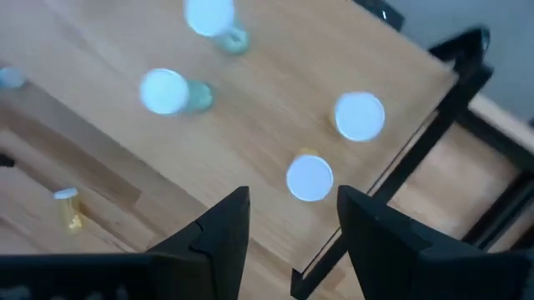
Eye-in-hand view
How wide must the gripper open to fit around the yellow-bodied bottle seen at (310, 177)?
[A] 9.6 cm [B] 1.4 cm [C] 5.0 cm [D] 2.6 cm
D
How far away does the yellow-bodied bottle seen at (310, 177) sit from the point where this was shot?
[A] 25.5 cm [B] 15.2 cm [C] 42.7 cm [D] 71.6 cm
B
